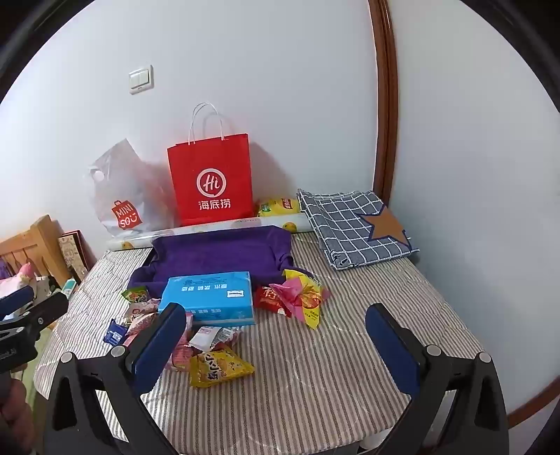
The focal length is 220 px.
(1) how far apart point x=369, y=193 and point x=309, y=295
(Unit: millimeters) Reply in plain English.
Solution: Measured in 3D, the distance from point x=369, y=193 to point x=309, y=295 is 475 millimeters.
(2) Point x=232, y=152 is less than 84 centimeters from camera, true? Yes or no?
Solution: yes
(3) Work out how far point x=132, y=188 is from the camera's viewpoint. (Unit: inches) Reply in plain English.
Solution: Point x=132, y=188 has a depth from the camera of 19.3 inches.
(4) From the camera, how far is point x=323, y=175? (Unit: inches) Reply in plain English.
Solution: Point x=323, y=175 appears at a camera distance of 27.9 inches.
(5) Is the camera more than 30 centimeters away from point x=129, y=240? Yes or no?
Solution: yes
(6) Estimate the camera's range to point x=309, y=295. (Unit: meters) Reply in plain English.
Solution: The distance from the camera to point x=309, y=295 is 0.343 meters.
